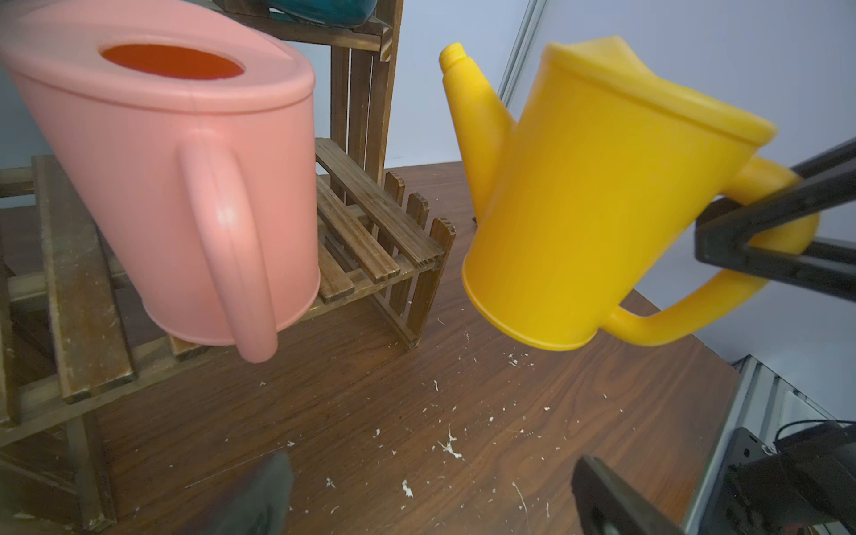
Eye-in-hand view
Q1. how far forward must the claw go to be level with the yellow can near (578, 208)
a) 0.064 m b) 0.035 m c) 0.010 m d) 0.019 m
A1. a

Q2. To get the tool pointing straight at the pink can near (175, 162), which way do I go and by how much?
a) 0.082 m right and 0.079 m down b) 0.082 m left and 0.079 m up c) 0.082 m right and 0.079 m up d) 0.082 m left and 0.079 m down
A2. b

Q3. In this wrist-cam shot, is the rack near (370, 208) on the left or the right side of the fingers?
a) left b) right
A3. a

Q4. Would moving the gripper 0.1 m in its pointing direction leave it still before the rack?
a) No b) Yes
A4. b

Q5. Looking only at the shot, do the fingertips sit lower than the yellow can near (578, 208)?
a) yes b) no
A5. a

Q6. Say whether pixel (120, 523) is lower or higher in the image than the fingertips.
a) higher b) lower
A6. b

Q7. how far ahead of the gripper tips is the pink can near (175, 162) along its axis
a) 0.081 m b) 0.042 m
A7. b

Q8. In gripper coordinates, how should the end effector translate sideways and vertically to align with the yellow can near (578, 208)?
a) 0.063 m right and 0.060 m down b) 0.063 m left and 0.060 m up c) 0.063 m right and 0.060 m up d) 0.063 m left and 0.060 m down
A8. c

